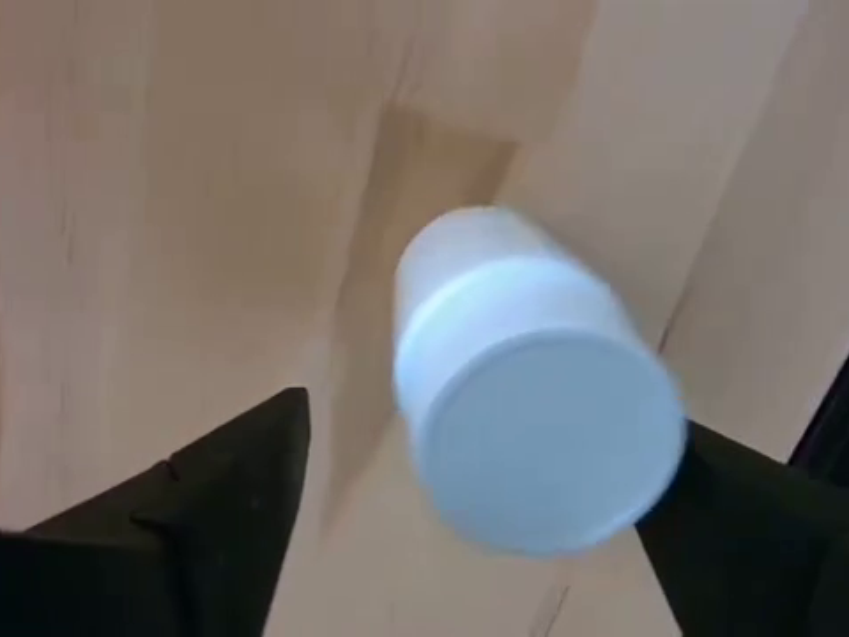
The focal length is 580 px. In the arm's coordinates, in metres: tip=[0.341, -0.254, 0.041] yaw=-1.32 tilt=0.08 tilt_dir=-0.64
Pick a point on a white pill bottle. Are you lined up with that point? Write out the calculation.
White pill bottle: pixel (535, 399)
Where the gripper would land: (469, 423)
Gap right in the picture: about 0.004 m
Gap up in the picture: about 0.020 m
Picture right, in the arm's axes = (cos(yaw), sin(yaw)) = (cos(-1.32), sin(-1.32)) = (0.248, -0.969)
Picture up, in the arm's axes = (-sin(yaw), cos(yaw)) = (0.969, 0.248)
Move = gap right * picture right + gap up * picture up = 0.004 * (0.248, -0.969) + 0.020 * (0.969, 0.248) = (0.020, 0.001) m
New position = tip + move = (0.341, -0.254) + (0.020, 0.001) = (0.361, -0.253) m
Distance to move = sqrt(0.020^2 + 0.001^2) = 0.02002 m
Lined up (within 0.02 m)? 0.02002 >= 0.02, so no
